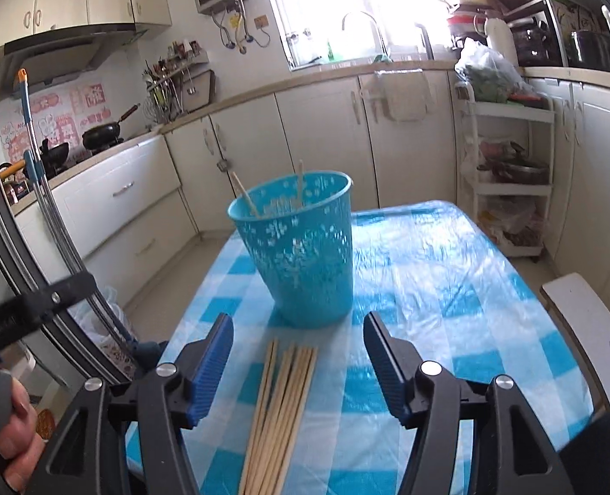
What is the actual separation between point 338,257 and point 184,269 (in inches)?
51.52

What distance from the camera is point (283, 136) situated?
1.109 metres

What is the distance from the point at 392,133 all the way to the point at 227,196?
0.900 m

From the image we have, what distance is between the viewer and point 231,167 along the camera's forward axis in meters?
1.267

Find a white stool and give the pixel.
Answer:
[586,330]

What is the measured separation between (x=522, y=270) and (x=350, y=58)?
56.56 inches

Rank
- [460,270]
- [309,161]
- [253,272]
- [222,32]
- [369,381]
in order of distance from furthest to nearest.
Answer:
[222,32] → [309,161] → [253,272] → [460,270] → [369,381]

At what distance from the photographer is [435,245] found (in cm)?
38.8

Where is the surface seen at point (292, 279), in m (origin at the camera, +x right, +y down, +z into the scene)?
(-0.013, 0.032, 0.265)

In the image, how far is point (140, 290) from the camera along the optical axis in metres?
1.168

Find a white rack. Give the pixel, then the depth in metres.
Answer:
[509,172], 0.674 metres

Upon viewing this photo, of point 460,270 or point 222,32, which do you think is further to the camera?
point 222,32

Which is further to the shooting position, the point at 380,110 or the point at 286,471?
the point at 380,110

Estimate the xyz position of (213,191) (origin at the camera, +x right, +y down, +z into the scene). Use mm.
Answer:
(-503, -312, 1379)

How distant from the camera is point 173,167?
1341 millimetres

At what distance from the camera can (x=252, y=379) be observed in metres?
0.260

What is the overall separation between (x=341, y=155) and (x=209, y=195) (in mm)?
771

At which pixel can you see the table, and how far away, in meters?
(449, 309), 0.278 meters

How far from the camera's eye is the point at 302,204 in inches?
13.30

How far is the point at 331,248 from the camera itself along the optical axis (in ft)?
0.847
